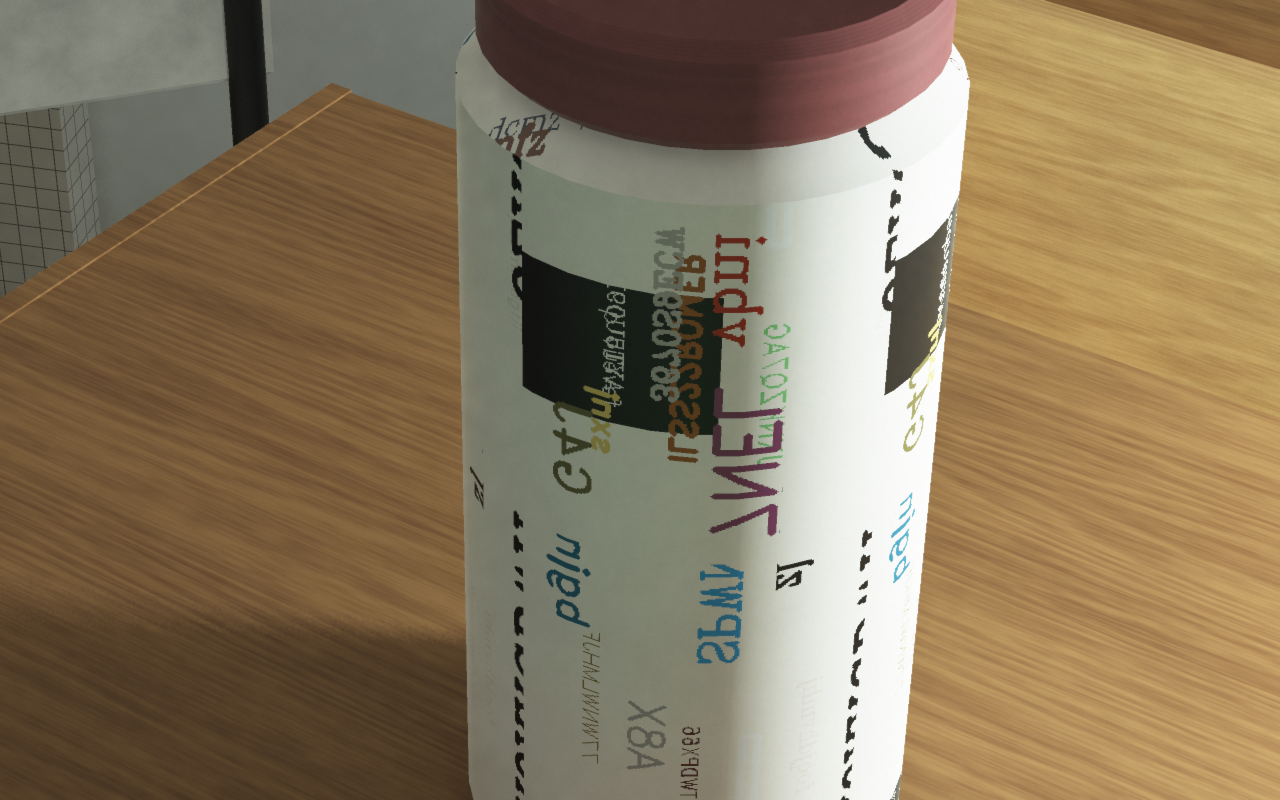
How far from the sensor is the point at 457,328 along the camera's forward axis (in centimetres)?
55.2

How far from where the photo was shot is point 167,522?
1.641ft

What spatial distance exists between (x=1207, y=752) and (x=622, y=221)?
16.3 centimetres

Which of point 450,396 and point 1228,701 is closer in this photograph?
point 1228,701

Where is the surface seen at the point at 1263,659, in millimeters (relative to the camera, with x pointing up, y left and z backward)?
(-43, -104, -476)

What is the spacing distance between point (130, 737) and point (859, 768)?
0.12 metres

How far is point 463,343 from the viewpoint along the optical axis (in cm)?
38.9

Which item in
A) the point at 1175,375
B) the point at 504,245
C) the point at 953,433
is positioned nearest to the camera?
the point at 504,245

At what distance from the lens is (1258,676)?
1.550 ft

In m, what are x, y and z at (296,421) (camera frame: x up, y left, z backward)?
(-0.004, 0.064, -0.526)

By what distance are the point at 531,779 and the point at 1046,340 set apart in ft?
0.60

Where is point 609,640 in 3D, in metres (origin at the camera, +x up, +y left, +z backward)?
(-0.033, 0.004, -0.388)

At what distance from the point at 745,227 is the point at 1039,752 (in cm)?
14.3

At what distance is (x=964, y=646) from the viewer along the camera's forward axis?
47.7 cm

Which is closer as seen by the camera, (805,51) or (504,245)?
(805,51)

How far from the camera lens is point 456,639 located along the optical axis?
476 millimetres

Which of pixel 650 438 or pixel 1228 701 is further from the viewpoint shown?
pixel 1228 701

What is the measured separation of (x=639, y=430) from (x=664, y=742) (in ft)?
0.17

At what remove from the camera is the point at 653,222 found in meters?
0.35

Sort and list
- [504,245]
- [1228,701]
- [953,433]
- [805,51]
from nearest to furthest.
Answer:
[805,51] < [504,245] < [1228,701] < [953,433]

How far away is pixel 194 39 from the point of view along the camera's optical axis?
2070 mm

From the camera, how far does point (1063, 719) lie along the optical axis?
46.3 cm

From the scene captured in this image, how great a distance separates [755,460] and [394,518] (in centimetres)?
14.7
